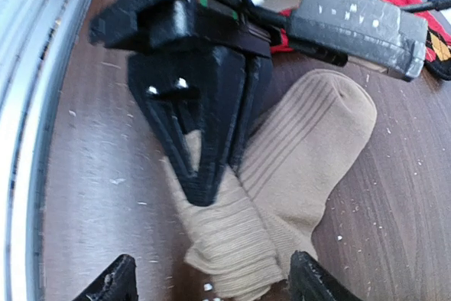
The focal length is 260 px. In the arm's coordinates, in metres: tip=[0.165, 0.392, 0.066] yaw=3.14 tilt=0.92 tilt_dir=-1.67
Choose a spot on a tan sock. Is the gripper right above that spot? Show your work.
Tan sock: at (314, 135)
Going straight down, the gripper lands at: (206, 267)
Offset right in the picture ≈ 0.081 m
Offset up in the picture ≈ 0.085 m
Picture right, in the arm's axes = (cos(yaw), sin(yaw)) = (cos(3.14), sin(3.14)) = (-1.000, 0.002)
Picture up, in the arm's axes = (-sin(yaw), cos(yaw)) = (-0.002, -1.000)
Move = offset right × picture right + offset up × picture up = 0.081 × (-1.000, 0.002) + 0.085 × (-0.002, -1.000) = (-0.081, -0.085) m
Goal = tip + move = (0.165, 0.392) + (-0.081, -0.085) = (0.084, 0.307) m
Length of the move = √((-0.081)² + (-0.085)²) = 0.117 m
Lined up (within 0.02 m)? 0.117 ≥ 0.02, so no
